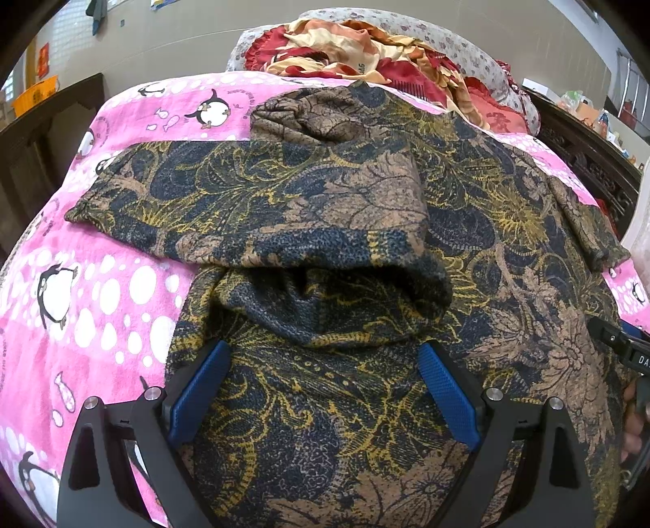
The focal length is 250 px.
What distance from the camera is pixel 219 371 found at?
0.299 feet

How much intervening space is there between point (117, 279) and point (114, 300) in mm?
14

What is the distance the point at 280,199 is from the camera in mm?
139

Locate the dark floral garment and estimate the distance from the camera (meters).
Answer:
(366, 228), 0.095 meters

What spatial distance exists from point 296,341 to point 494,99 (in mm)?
1169

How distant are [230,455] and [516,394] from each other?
0.473ft

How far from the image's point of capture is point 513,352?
0.108 m

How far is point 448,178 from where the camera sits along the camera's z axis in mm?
198

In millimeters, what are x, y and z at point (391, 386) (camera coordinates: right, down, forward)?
(29, 50, 100)

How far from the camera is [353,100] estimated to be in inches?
8.03

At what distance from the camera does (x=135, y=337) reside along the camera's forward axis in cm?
9.8

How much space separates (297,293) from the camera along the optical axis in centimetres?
11.2

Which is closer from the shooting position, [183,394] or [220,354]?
[183,394]

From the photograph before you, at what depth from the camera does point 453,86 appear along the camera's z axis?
0.564 m

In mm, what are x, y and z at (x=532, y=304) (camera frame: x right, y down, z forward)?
(152, 23, 136)

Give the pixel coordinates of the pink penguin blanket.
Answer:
(102, 284)

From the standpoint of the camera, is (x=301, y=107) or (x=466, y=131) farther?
(x=466, y=131)

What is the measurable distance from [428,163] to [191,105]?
0.814 feet

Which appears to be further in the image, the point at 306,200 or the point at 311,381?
the point at 306,200
